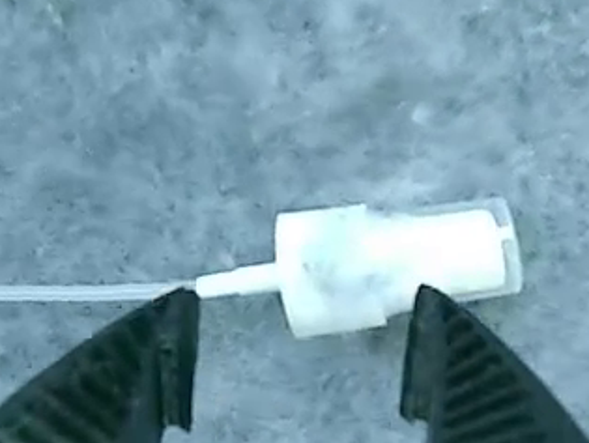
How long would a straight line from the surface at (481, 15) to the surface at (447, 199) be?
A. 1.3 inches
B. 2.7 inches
A

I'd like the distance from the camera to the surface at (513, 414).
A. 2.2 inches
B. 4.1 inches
B

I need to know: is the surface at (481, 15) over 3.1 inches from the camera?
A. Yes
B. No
A

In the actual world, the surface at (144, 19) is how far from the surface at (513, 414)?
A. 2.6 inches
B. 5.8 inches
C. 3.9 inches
C

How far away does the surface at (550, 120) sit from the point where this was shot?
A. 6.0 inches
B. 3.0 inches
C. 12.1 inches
A

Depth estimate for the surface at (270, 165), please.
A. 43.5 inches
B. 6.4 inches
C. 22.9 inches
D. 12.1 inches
B

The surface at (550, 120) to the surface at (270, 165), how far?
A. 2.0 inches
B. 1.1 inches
A

